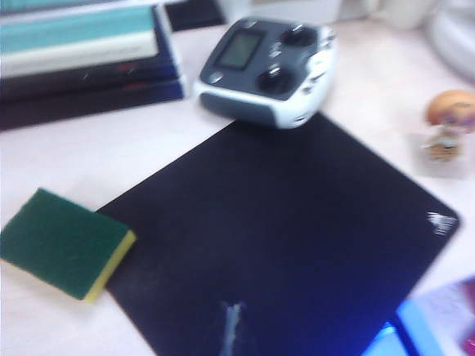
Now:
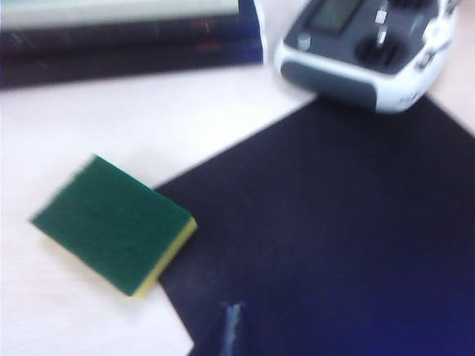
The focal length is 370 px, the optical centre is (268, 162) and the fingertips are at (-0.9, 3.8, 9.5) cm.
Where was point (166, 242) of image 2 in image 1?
[108, 252]
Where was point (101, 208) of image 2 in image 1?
[49, 231]
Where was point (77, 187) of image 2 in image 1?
[27, 217]
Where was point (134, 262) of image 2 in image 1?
[82, 272]
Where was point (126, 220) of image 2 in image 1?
[72, 238]
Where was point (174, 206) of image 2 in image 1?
[114, 223]
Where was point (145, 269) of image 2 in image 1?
[92, 276]
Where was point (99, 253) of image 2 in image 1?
[50, 268]
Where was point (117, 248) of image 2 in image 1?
[65, 262]
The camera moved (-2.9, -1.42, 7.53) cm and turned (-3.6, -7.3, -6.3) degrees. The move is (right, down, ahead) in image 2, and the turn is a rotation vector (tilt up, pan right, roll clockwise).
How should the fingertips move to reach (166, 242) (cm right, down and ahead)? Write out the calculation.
Same point in image 1: (108, 252)
Lens distortion: small
Corrected for the turn = (108, 252) rotated by (3.6, 7.3, 6.3) degrees = (156, 210)
Shift in y = 210 − 242 = -32 px
Pixels from centre = 210 − 162 = 48 px
Depth = (focal length × move down − pixels from centre × move ahead) / shift = (370 × (-1.42) − 48 × 7.53) / (-32) = (-525.4 − 361.44) / (-32) = -886.84 / (-32) = 27.7 cm
Right of the camera = (x − centre x) × depth / focal length = (166 − 268) × 27.7 / 370 = -7.6 cm
Down from the camera = (y − centre y) × depth / focal length = (242 − 162) × 27.7 / 370 = 6.0 cm
Offset = (right, down, depth) − fingertips = (-7.6, 6.0, 27.7) − (-0.9, 3.8, 9.5) = (-6.7, 2.2, 18.2) cm
If I closed now, would that point be between the fingertips? no
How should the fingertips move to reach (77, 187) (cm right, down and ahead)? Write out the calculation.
Same point in image 1: (27, 217)
Lens distortion: small
Corrected for the turn = (27, 217) rotated by (3.6, 7.3, 6.3) degrees = (87, 168)
Shift in y = 168 − 187 = -19 px
Pixels from centre = 168 − 162 = 6 px
Depth = (focal length × move down − pixels from centre × move ahead) / shift = (370 × (-1.42) − 6 × 7.53) / (-19) = (-525.4 − 45.18) / (-19) = -570.58 / (-19) = 30.0 cm
Right of the camera = (x − centre x) × depth / focal length = (77 − 268) × 30.0 / 370 = -15.5 cm
Down from the camera = (y − centre y) × depth / focal length = (187 − 162) × 30.0 / 370 = 2.0 cm
Offset = (right, down, depth) − fingertips = (-15.5, 2.0, 30.0) − (-0.9, 3.8, 9.5) = (-14.6, -1.8, 20.5) cm
If I closed now, would that point be between the fingertips? no
